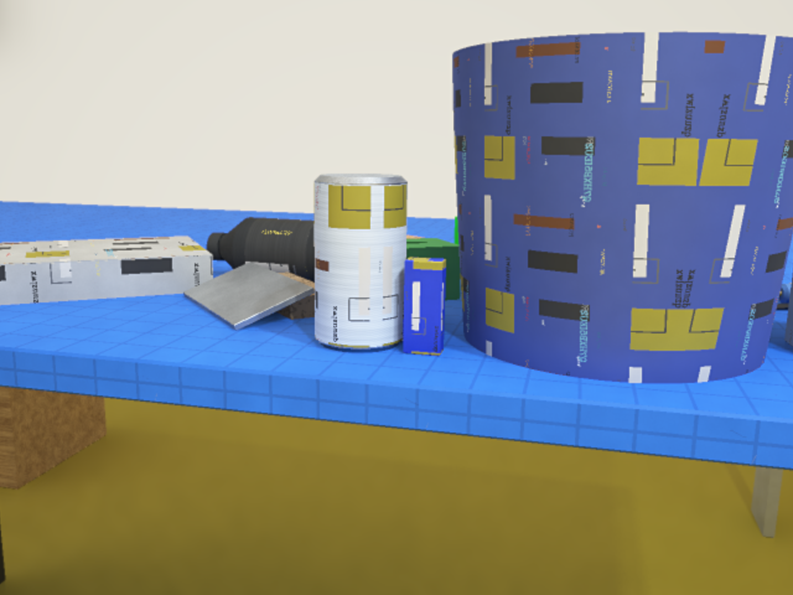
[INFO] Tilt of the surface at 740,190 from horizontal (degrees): 86
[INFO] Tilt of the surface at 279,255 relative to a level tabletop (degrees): 89
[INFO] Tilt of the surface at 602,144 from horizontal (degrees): 86
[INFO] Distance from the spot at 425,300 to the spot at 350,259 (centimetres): 6
